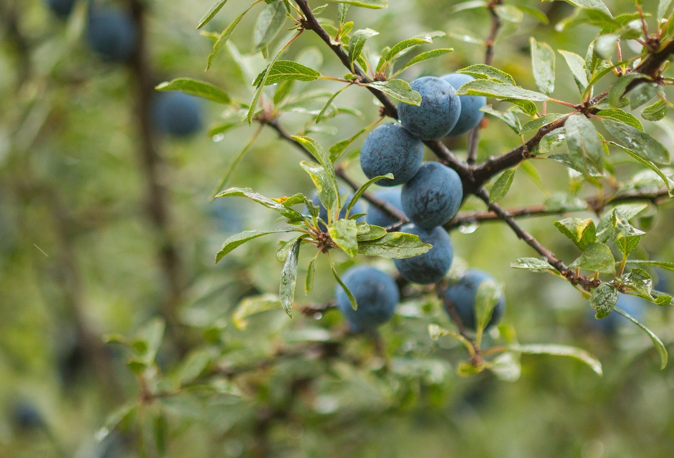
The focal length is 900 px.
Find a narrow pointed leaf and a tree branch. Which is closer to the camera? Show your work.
Narrow pointed leaf: pixel (244, 239), depth ~ 16.5 cm
Tree branch: pixel (338, 172), depth ~ 20.1 cm
Comparison: 16.5 < 20.1
Answer: narrow pointed leaf
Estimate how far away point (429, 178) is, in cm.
17.6
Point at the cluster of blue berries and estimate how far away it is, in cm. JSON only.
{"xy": [416, 202], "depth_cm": 17.6}
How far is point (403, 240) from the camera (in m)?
0.17
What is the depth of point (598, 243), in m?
0.17
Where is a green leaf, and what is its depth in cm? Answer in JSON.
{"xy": [559, 352], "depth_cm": 19.4}
